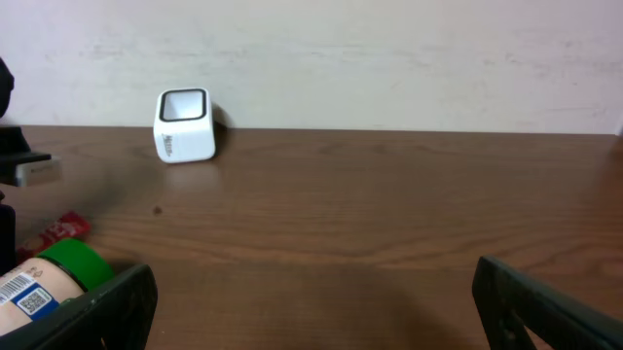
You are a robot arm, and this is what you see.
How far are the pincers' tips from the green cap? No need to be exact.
237 mm.
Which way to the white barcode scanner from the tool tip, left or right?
Left.
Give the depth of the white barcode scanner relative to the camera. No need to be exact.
469 mm.
